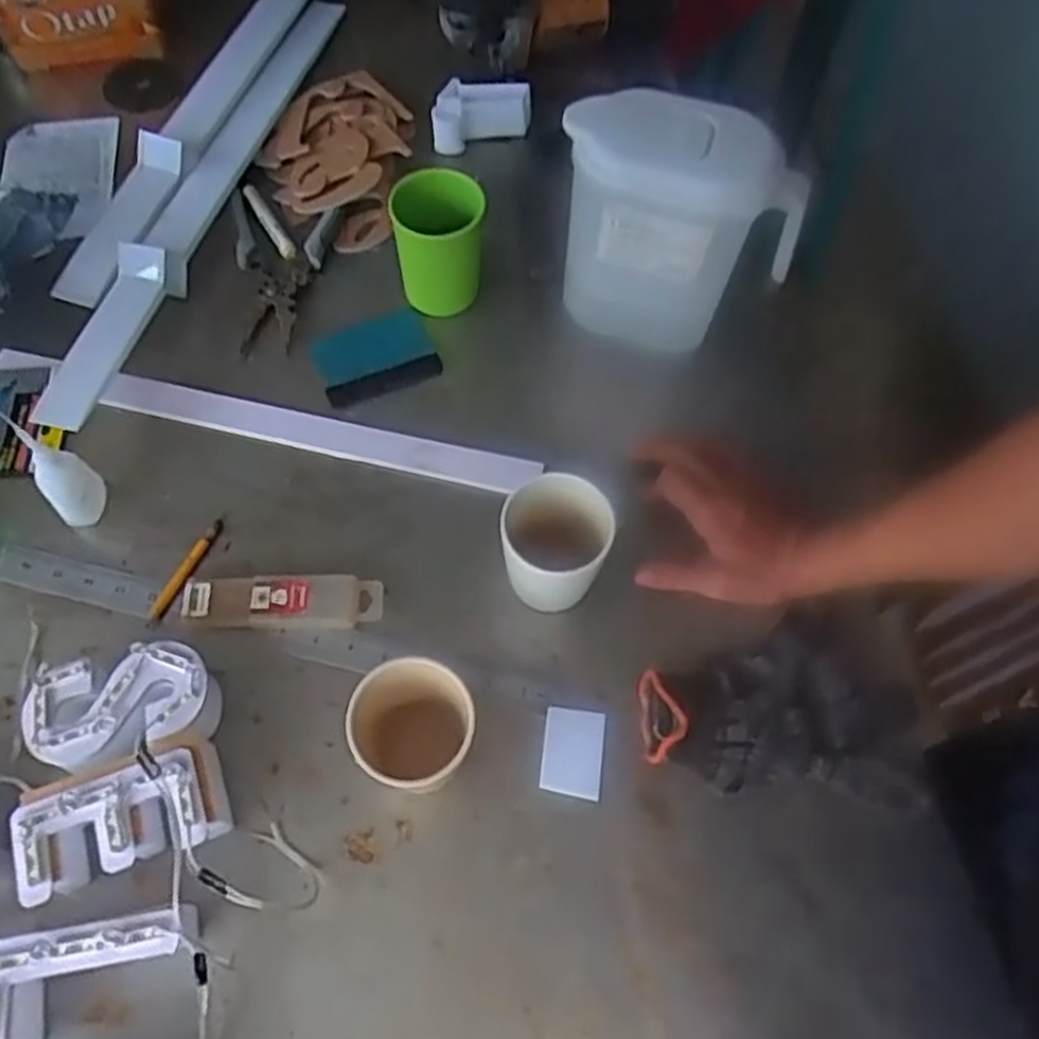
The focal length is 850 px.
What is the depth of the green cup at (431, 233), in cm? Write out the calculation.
Edges: (428, 167), (456, 315)
Real size ≈ 12.6 cm
Size in the image = √((456 - 428)² + (315 - 167)²) = 151 px
Distance = focal length · real size / size in the image = 850 · 12.6 / 151 = 70.9 cm
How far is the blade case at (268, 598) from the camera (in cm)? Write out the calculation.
Edges: (178, 602), (383, 602)
Real size ≈ 14.6 cm
Size in the image = 383 - 178 = 205 px
Distance = focal length · real size / size in the image = 850 · 14.6 / 205 = 60.5 cm
